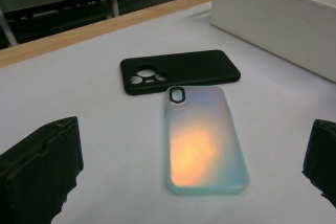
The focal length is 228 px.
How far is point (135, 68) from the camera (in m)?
0.319
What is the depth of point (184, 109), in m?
0.269
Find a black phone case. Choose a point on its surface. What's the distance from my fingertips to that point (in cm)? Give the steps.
Where the fingertips would meet: at (191, 122), depth ≈ 11.2 cm
Black phone case: at (178, 71), depth ≈ 31.8 cm
Ahead = object depth − fingertip depth = 31.8 − 11.2 = 20.6 cm
Right of the fingertips ≈ 0.0 cm
Down from the fingertips ≈ -6.8 cm
Straight-line distance = √(ahead² + right² + down²) = √(20.6² + 0.0² + (-6.8)²) = 21.7 cm
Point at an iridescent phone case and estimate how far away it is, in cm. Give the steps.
Location: (202, 140)
Edge pixels: (166, 141), (237, 139)
Size in the image = √((237 − 166)² + (141 − 139)²) = 71 px
Physical size ≈ 7.7 cm
Distance from the camera = focal length × physical size / size in the image = 228 × 7.7 / 71 = 24.7 cm
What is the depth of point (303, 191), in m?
0.209
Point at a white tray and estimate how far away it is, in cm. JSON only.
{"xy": [311, 35], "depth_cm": 31.7}
